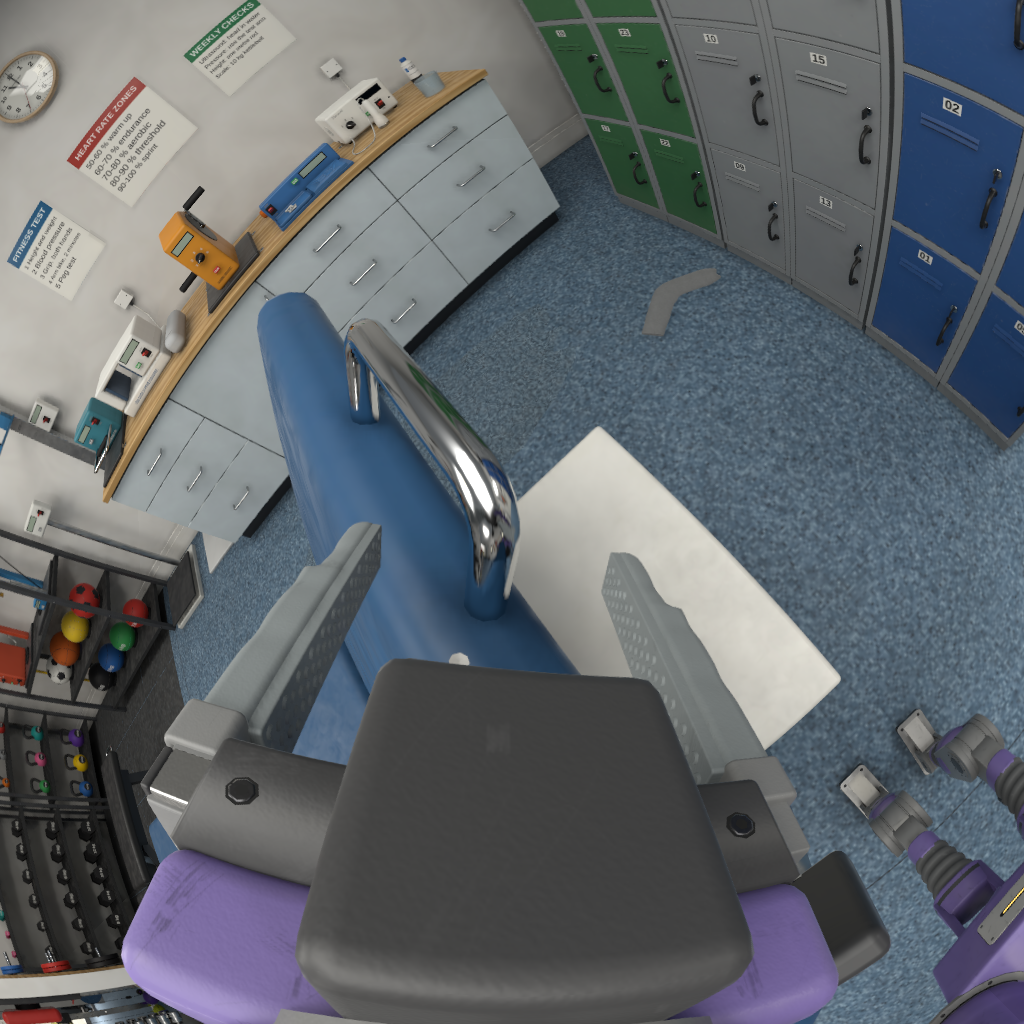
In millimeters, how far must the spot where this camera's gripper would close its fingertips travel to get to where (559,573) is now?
583

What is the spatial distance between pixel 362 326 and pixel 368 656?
0.259 m

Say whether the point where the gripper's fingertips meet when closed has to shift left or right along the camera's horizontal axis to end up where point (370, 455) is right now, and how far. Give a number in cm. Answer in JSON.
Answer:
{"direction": "left", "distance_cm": 6.9}

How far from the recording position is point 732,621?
60.0cm

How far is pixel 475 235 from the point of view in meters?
1.695

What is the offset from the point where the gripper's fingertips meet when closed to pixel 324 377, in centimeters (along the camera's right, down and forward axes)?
(-11.7, -10.6, 12.0)

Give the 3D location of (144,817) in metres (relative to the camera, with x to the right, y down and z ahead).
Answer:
(-2.609, 2.169, 2.156)

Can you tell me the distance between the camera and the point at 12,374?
4.098ft

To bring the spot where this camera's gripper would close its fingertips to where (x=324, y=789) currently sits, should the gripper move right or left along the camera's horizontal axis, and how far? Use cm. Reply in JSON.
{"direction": "left", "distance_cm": 1.8}

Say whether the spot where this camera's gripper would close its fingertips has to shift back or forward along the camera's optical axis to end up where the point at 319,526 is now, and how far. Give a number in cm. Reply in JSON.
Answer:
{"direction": "forward", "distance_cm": 16.1}

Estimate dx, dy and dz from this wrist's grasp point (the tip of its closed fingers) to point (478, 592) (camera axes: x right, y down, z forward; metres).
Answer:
(-0.006, 0.013, 0.006)

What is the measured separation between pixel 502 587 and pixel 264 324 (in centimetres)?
34.3

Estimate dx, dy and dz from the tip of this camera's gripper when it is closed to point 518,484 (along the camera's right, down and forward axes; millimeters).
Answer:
(28, -108, 1411)

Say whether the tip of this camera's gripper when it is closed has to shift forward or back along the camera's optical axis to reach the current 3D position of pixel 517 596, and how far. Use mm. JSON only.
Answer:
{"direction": "forward", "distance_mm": 41}

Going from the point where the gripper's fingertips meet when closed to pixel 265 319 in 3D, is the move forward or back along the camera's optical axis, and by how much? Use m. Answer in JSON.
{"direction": "forward", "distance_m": 0.192}

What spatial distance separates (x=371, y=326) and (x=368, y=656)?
260 mm

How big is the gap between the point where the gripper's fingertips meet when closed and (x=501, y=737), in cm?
12.9

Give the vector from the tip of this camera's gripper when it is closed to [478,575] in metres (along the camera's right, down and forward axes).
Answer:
(-0.006, 0.005, -0.002)

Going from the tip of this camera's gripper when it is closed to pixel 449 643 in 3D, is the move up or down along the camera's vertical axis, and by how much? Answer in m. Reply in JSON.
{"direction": "down", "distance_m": 0.035}

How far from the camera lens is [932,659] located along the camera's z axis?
851mm
